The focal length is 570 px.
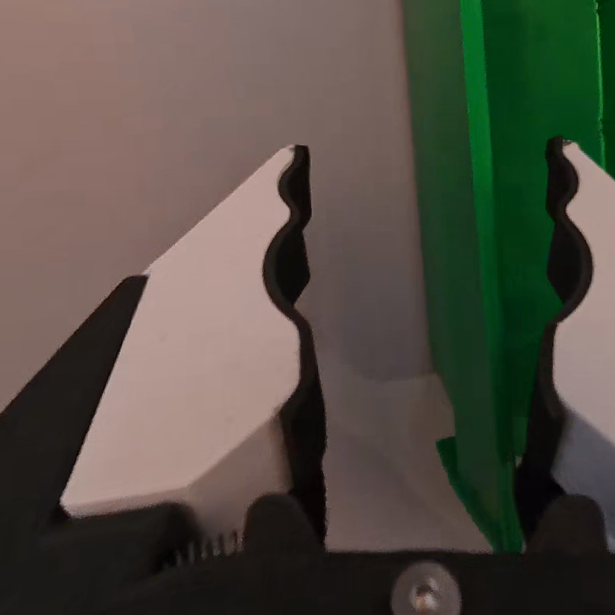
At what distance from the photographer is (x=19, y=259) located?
0.676 ft

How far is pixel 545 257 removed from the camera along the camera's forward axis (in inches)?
8.33

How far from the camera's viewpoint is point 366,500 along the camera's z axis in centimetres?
23.7

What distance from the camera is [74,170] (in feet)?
0.65

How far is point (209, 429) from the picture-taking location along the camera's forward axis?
0.07m

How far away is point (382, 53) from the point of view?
190 mm

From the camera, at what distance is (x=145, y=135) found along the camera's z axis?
196mm

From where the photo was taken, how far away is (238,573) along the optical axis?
0.06 metres

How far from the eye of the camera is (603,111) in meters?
0.20
